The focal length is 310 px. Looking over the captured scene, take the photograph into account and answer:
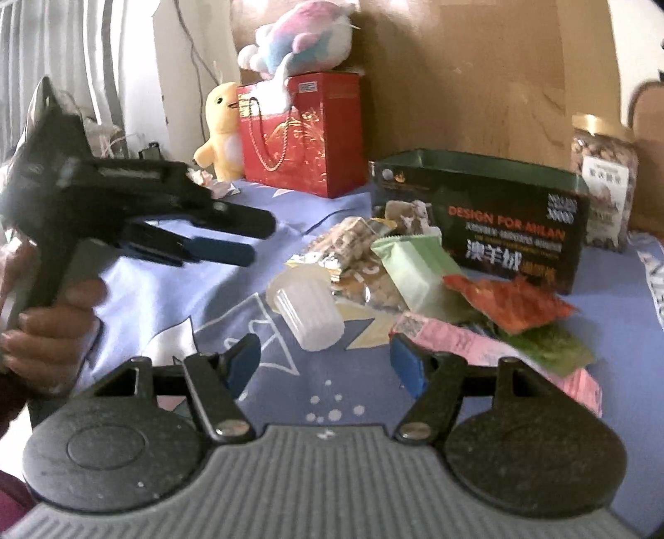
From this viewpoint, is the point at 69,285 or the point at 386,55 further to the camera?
the point at 386,55

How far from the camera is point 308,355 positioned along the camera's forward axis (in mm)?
184

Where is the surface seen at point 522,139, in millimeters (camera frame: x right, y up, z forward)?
(283, 180, 347)

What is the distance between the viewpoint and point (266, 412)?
0.151 meters

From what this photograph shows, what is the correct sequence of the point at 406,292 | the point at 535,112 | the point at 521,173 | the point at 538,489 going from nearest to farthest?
the point at 538,489 → the point at 406,292 → the point at 521,173 → the point at 535,112

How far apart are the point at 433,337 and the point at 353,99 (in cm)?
40.8

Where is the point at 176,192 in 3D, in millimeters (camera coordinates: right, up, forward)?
(-68, 35, 131)

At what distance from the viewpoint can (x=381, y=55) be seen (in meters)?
0.413

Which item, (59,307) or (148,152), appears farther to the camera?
(148,152)

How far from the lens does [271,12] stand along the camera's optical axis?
0.471 meters

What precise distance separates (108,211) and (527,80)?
0.479 meters

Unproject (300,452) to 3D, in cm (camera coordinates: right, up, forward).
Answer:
(-0.4, -3.4, 5.0)

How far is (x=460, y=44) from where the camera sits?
1.071 ft

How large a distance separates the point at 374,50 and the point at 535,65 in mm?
257

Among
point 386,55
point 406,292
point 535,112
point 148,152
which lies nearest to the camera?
point 406,292

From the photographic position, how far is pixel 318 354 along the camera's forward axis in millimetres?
185

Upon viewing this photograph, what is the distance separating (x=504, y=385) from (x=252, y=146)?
545 mm

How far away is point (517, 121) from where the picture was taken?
33.9cm

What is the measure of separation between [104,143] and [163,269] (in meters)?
0.611

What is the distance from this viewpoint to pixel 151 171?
0.126 meters

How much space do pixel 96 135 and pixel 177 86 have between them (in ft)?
0.870

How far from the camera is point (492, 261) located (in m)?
0.228

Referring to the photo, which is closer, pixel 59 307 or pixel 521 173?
pixel 59 307
